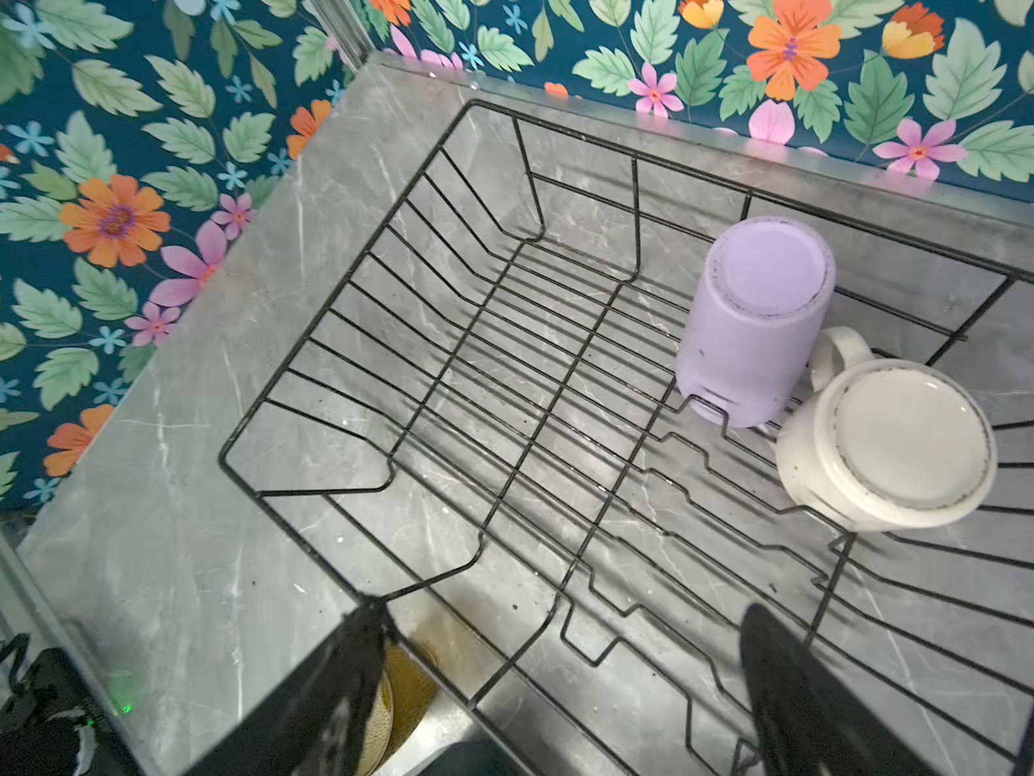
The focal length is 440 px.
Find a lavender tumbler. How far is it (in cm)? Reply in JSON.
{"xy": [767, 280], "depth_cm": 21.4}
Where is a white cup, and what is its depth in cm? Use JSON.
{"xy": [888, 462], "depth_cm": 22.0}
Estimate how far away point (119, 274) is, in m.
0.543
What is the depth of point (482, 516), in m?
0.374
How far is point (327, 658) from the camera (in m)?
0.074
